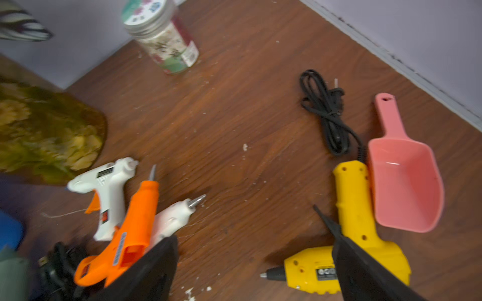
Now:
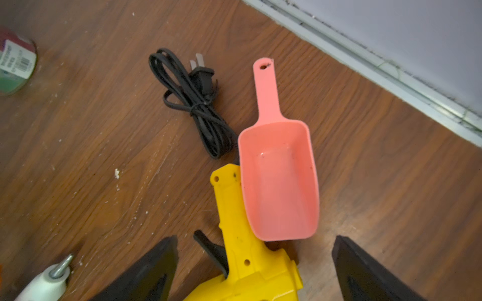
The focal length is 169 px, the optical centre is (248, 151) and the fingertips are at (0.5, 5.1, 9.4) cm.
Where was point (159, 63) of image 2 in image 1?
[308, 78]
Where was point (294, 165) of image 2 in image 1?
[411, 175]
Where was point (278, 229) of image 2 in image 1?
[396, 219]
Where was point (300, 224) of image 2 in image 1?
[416, 220]
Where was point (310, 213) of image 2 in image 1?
[427, 213]
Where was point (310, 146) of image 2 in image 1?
[434, 163]
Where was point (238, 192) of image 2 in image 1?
[363, 183]
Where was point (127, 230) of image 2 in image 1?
[245, 191]
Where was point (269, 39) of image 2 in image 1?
[388, 80]
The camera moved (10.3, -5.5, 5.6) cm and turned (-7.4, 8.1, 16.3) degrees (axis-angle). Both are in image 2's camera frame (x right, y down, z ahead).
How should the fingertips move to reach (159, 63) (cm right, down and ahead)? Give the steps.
Same point in image 1: (308, 78)
Lens distortion: small
Without the rotation = (308, 78) rotated by (7.4, -8.1, -16.3) degrees = (259, 42)
Shift in x = 259 - 159 = 100 px
Pixels from centre = 259 - 248 = 11 px
Depth = (focal length * move right - pixels from centre * move ahead) / shift = (169 * 10.3 - 11 * 5.6) / 100 = (1740.7 - 61.6) / 100 = 1679.1 / 100 = 16.8 cm
Right of the camera ≈ -9.0 cm
Down from the camera ≈ -8.2 cm
Offset = (right, down, depth) - fingertips = (-9.0, -8.2, 16.8) - (0.5, 5.1, 9.4) = (-9.5, -13.3, 7.4) cm
Would closing now pinch that exact spot? no
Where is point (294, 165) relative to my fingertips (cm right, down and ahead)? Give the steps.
Same point in image 1: (411, 175)
Lens distortion: small
Without the rotation = (411, 175) rotated by (7.4, -8.1, -16.3) degrees = (369, 113)
Shift in x = 369 - 294 = 75 px
Pixels from centre = 369 - 248 = 121 px
Depth = (focal length * move right - pixels from centre * move ahead) / shift = (169 * 10.3 - 121 * 5.6) / 75 = (1740.7 - 677.6) / 75 = 1063.1 / 75 = 14.2 cm
Right of the camera = (x - centre x) * depth / focal length = (294 - 248) * 14.2 / 169 = 3.9 cm
Down from the camera = (y - centre y) * depth / focal length = (165 - 151) * 14.2 / 169 = 1.2 cm
Offset = (right, down, depth) - fingertips = (3.9, 1.2, 14.2) - (0.5, 5.1, 9.4) = (3.4, -3.9, 4.8) cm
Would closing now pinch that exact spot? no
